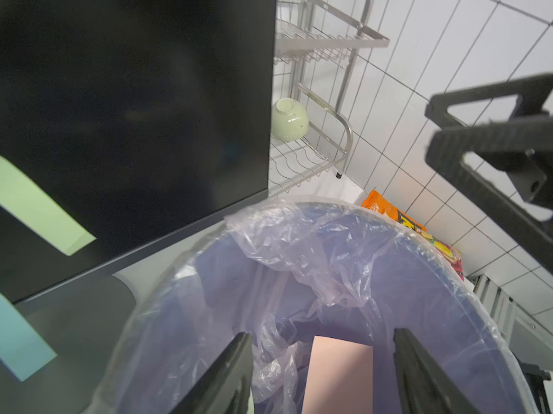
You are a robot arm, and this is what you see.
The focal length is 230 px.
Am I to the right of the sticky note at (39, 219), meaning I should slide left?
A) No B) Yes
Answer: B) Yes
Let me know the depth of the sticky note at (39, 219).
A) 8.9 in B) 3.6 in C) 5.7 in D) 2.3 in
Answer: C) 5.7 in
how much up/down does the arm need to go, in the gripper's frame, to face the sticky note at (39, 219) straight on
Answer: 0.6 in up
